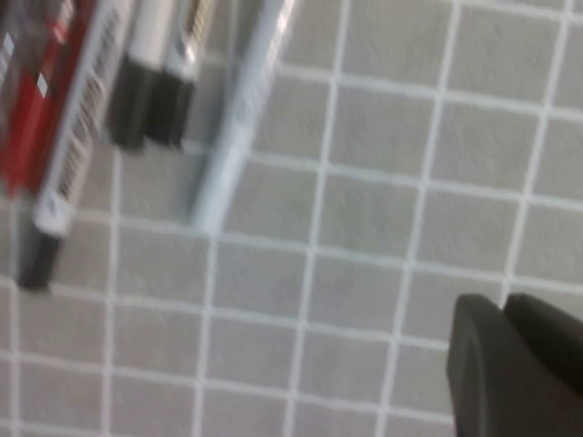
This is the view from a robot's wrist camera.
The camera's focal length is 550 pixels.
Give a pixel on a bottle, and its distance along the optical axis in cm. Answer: I don't see any bottle in this image.
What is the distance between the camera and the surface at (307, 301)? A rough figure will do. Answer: 28 centimeters or so.
